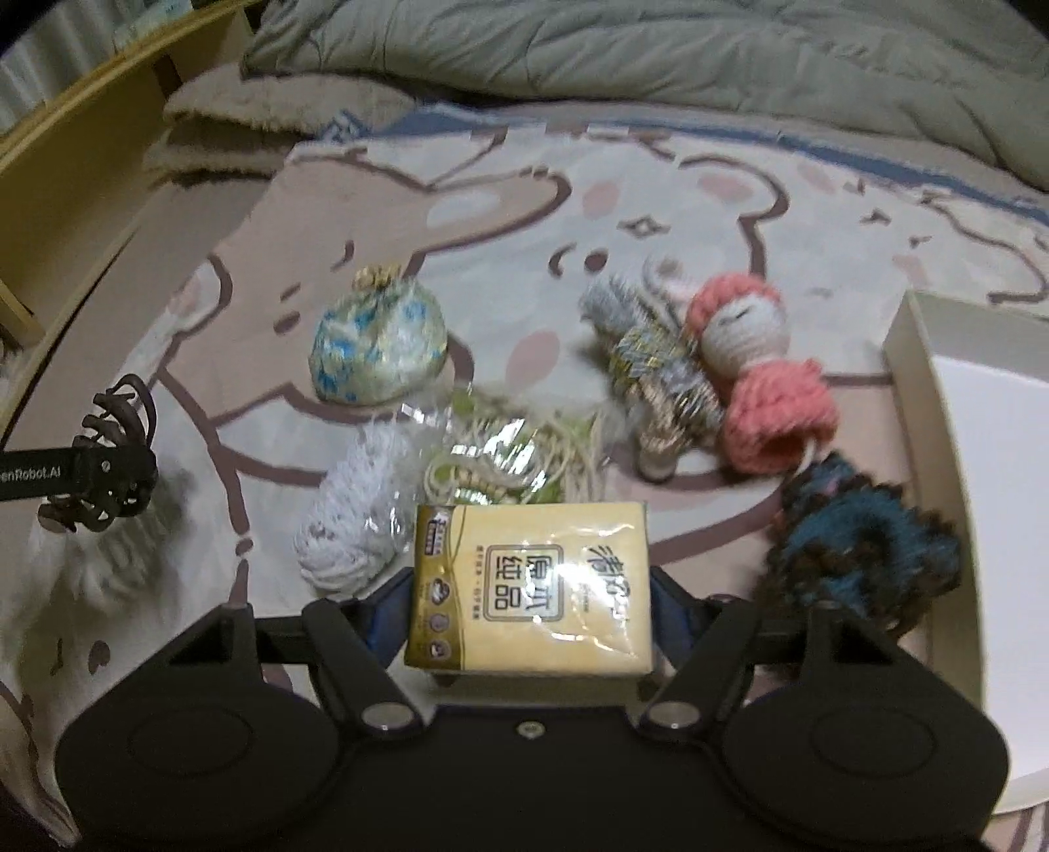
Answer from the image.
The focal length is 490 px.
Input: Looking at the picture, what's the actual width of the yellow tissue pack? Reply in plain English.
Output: Side to side, the width of the yellow tissue pack is about 61 millimeters.
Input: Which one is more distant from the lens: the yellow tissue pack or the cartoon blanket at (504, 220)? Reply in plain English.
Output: Out of the yellow tissue pack and the cartoon blanket, the one further from the camera is the cartoon blanket.
